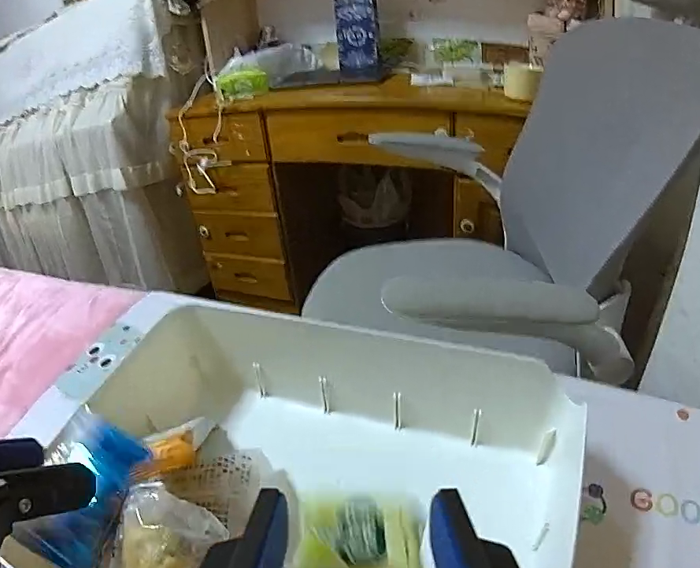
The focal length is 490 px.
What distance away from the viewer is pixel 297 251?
1479mm

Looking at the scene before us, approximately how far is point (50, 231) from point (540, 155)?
1.699m

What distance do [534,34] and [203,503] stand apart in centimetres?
139.5

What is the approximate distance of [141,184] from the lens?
140.5 centimetres

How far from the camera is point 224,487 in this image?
0.272 meters

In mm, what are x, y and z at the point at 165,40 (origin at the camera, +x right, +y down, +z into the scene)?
(-566, -792, 1311)

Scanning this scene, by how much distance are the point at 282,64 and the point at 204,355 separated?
1.299 meters

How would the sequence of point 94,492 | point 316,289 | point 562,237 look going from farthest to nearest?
point 316,289, point 562,237, point 94,492

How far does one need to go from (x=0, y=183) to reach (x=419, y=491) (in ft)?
6.921

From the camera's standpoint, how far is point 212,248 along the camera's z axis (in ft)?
4.999

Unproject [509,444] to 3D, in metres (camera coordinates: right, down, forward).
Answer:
(0.116, 0.113, 0.322)

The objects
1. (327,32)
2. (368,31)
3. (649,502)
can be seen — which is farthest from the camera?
(327,32)

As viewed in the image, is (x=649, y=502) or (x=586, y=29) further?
(x=586, y=29)

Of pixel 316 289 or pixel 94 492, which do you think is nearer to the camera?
pixel 94 492

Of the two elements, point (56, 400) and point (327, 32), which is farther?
point (327, 32)

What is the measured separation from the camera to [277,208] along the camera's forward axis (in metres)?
1.353

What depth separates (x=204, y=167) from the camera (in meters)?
1.334

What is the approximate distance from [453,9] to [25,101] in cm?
158.8

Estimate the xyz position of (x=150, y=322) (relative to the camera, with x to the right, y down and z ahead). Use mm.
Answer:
(-227, 37, 519)

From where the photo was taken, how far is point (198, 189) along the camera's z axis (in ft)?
4.585

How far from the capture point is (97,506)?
0.169 meters

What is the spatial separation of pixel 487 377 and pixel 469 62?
137.8cm

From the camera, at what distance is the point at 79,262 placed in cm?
163.1
